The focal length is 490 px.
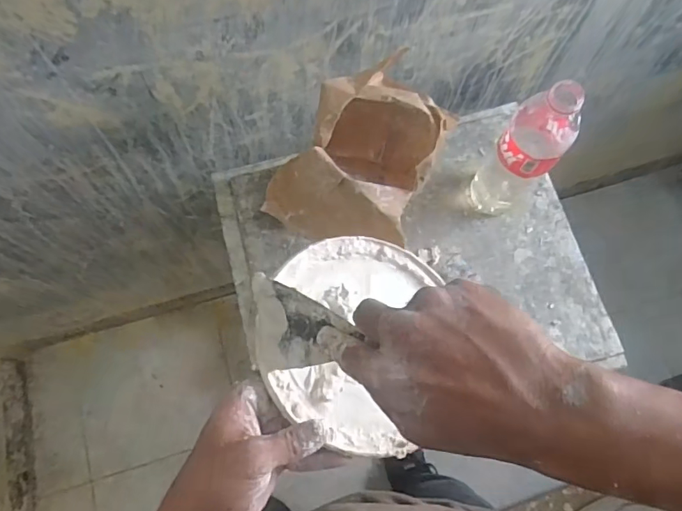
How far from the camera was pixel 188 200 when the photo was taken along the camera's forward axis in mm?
869

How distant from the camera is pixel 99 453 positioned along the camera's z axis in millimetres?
1323

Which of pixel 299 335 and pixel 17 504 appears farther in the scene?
pixel 17 504

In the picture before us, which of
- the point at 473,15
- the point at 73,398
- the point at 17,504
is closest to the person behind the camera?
the point at 473,15

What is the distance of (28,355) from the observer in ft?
4.428

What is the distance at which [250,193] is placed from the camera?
0.647 metres

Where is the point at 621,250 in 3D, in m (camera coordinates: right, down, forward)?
(0.961, -0.019, 1.685)

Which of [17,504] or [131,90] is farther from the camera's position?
[17,504]

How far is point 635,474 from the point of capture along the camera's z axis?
8.41 inches

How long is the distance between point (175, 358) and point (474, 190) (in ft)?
3.438

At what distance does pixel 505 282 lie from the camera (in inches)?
24.12

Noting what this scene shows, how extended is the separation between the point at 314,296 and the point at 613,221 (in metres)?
1.622

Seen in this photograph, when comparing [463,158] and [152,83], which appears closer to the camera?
[152,83]

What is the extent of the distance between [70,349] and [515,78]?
1324 millimetres

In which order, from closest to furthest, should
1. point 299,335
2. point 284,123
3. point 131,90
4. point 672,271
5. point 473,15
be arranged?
point 299,335 < point 131,90 < point 473,15 < point 284,123 < point 672,271

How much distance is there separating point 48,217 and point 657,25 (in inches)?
40.87

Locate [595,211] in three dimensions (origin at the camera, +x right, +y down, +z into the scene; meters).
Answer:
(0.917, -0.160, 1.768)

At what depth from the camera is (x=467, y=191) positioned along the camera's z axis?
65.6 cm

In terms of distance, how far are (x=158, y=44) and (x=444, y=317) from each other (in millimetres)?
460

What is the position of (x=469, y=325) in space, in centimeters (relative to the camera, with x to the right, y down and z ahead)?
(6.2, 3.4, 23.7)

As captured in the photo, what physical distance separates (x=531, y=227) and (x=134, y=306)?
1.128 metres

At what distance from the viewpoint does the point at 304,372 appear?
14.85 inches

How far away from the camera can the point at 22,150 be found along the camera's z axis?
2.032ft
